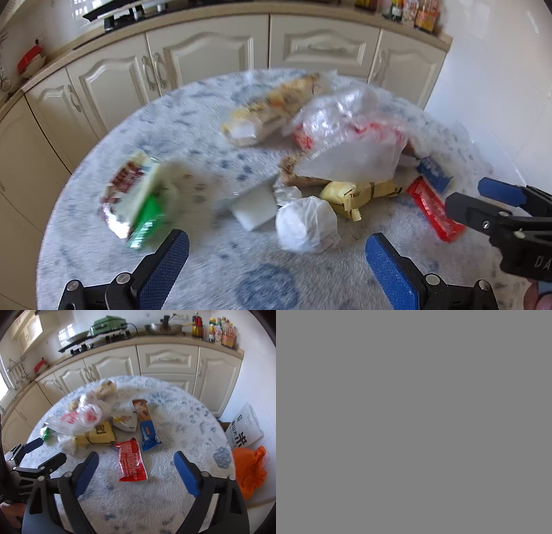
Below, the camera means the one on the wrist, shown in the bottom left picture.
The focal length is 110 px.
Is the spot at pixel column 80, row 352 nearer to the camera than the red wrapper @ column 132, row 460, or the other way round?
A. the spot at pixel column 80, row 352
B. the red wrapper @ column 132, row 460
B
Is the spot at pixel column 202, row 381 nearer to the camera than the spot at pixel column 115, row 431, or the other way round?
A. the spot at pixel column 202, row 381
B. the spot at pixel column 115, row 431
B
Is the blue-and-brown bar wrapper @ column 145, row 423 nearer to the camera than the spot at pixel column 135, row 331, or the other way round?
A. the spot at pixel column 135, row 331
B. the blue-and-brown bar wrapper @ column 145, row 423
B
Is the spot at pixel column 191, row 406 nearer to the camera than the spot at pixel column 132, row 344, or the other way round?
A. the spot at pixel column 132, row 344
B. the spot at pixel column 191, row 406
B
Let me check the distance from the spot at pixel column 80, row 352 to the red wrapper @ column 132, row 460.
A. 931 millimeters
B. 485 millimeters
A
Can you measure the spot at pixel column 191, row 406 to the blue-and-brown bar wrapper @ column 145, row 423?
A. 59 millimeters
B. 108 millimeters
B
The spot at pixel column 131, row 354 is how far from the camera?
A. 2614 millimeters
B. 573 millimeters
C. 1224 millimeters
B
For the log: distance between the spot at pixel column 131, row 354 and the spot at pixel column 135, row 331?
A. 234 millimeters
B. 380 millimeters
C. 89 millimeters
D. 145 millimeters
B
